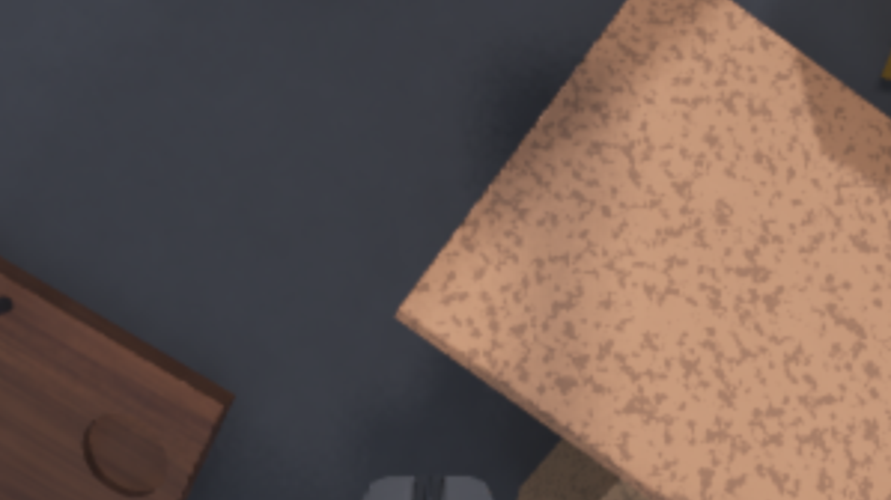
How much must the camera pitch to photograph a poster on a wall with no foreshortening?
72 degrees

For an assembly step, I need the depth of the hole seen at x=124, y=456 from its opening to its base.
0.004 m

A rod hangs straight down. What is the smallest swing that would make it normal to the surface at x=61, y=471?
0 degrees

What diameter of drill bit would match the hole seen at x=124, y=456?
0.034 m

